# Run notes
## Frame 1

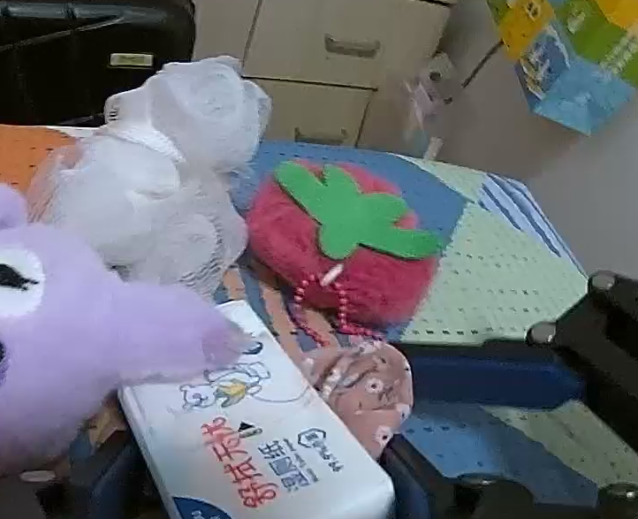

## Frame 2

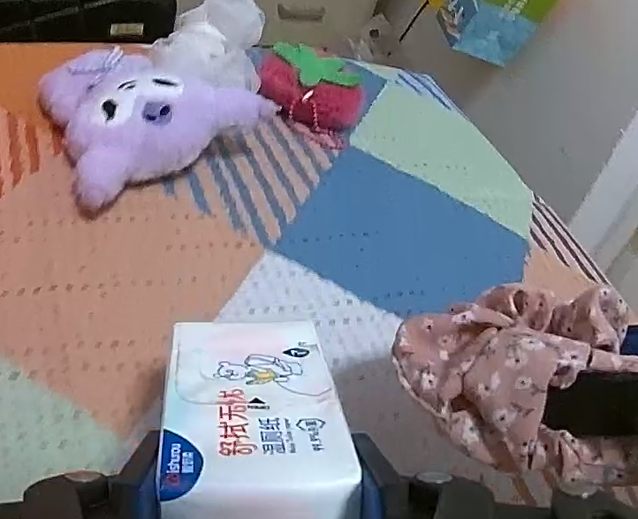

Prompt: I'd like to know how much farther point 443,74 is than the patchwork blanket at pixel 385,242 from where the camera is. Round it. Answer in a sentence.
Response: Point 443,74 is farther from the camera than the patchwork blanket at pixel 385,242 by 79 cm.

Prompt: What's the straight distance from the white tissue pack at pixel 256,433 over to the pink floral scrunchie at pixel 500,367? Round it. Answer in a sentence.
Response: The straight-line distance between the white tissue pack at pixel 256,433 and the pink floral scrunchie at pixel 500,367 is 8 cm.

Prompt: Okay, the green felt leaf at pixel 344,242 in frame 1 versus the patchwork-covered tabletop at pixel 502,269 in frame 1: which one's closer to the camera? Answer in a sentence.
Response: Out of the green felt leaf at pixel 344,242 in frame 1 and the patchwork-covered tabletop at pixel 502,269 in frame 1, closest to the camera is the green felt leaf.

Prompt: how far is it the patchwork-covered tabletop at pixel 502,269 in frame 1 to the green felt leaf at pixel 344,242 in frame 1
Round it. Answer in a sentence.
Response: Measured point to point, the patchwork-covered tabletop at pixel 502,269 in frame 1 and the green felt leaf at pixel 344,242 in frame 1 are 11 cm apart.

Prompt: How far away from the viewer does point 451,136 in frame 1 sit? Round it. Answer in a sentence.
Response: Point 451,136 in frame 1 is at a depth of 109 cm.

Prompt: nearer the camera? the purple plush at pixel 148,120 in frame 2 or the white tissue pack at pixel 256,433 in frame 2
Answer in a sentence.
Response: Comparing how far the purple plush at pixel 148,120 in frame 2 and the white tissue pack at pixel 256,433 in frame 2 are from the camera, the nearer is the white tissue pack.

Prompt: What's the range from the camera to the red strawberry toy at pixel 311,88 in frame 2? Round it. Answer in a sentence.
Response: The red strawberry toy at pixel 311,88 in frame 2 has a depth from the camera of 38 cm.

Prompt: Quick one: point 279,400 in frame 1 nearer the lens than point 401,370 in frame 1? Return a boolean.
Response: true

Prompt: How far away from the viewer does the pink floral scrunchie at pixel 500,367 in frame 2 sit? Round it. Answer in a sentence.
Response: The camera is separated from the pink floral scrunchie at pixel 500,367 in frame 2 by 18 cm.

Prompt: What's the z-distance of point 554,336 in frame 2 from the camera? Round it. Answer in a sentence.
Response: Point 554,336 in frame 2 lies at roughly 19 cm from the camera.

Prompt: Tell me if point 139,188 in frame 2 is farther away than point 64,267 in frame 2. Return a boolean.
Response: true

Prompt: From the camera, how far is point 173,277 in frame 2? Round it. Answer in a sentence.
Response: Measured from the camera, point 173,277 in frame 2 is 27 cm away.

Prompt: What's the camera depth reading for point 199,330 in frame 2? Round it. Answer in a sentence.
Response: Point 199,330 in frame 2 sits 18 cm from the camera.

